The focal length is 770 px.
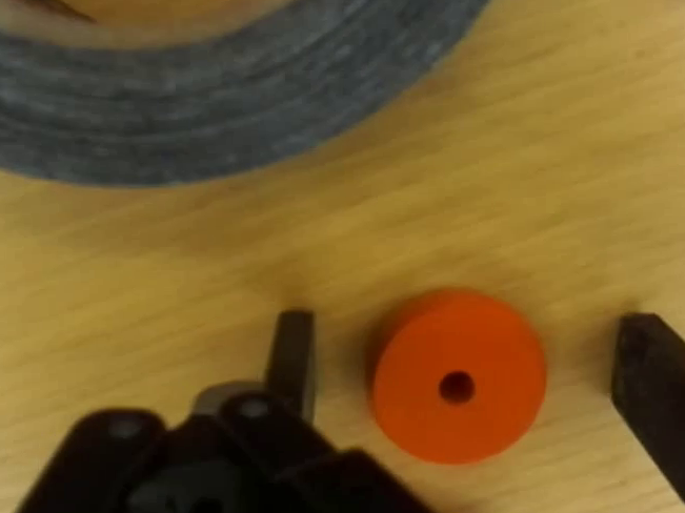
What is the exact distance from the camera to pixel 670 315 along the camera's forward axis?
0.167 m

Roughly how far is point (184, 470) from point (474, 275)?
77mm

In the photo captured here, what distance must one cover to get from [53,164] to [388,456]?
0.101m

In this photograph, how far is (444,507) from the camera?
0.176 metres

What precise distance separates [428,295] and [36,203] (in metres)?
0.083

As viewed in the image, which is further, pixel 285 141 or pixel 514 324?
pixel 514 324

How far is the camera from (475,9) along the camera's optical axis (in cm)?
10.5

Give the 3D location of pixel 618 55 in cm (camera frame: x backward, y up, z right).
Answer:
(-15.4, 4.0, 5.5)

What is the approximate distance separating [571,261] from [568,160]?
2.1cm

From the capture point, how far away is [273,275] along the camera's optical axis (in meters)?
0.161

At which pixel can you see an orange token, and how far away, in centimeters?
(456,421), 16.1 centimeters

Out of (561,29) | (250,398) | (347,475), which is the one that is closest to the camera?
(347,475)

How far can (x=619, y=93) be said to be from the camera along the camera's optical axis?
155 mm

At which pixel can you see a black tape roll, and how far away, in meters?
(157, 127), 0.107 meters

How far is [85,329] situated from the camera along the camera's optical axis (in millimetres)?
162

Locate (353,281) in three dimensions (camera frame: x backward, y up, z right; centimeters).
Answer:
(-16.2, -0.5, 0.2)

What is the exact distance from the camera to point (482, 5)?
0.343 ft

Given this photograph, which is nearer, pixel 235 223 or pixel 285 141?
pixel 285 141

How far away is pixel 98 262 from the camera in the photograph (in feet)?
0.519
